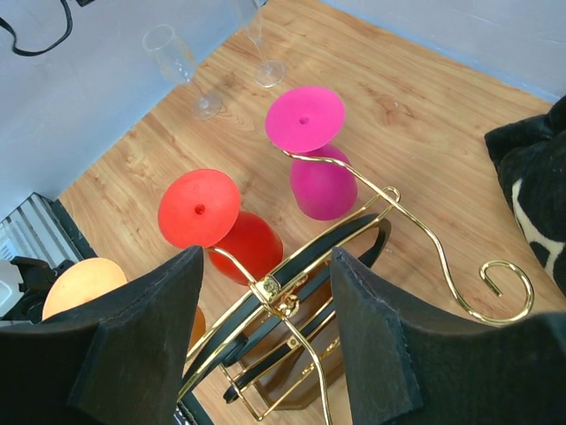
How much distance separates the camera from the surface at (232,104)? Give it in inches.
I'd say 27.7 inches.

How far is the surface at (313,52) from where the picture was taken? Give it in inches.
It's about 27.7 inches away.

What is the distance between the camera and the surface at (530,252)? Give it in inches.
Maybe 18.3 inches.

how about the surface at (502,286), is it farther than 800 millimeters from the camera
no

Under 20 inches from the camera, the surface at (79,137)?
no

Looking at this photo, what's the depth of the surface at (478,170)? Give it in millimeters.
Roughly 526 millimeters.

